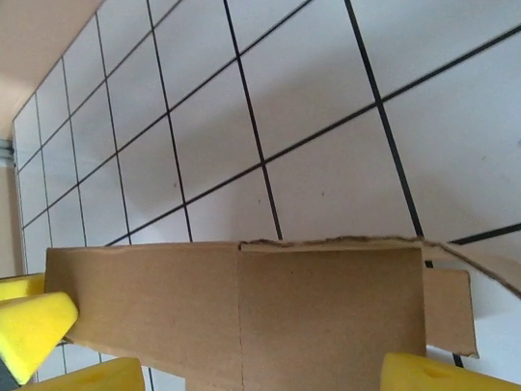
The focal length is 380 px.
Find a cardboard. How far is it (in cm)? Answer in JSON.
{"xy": [294, 325], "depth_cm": 10.8}
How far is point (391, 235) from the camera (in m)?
0.238
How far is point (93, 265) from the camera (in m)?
0.178
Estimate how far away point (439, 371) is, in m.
0.079
